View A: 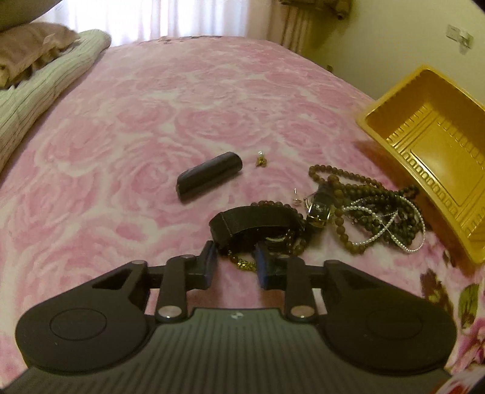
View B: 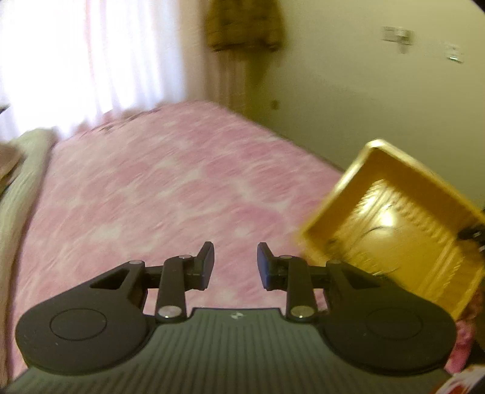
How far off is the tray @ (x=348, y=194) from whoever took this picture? Around 30.9 centimeters.
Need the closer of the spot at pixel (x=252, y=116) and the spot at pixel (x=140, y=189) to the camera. The spot at pixel (x=140, y=189).
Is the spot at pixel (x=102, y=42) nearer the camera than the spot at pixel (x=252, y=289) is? No.
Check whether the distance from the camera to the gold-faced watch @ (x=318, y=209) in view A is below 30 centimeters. Yes.
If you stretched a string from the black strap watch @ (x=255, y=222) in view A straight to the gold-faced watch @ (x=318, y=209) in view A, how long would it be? Around 4.9 centimeters.
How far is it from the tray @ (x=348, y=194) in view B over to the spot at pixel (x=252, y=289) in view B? Around 19.7 centimeters.
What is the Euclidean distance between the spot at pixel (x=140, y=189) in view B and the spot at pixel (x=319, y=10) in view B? Around 154.5 centimeters.
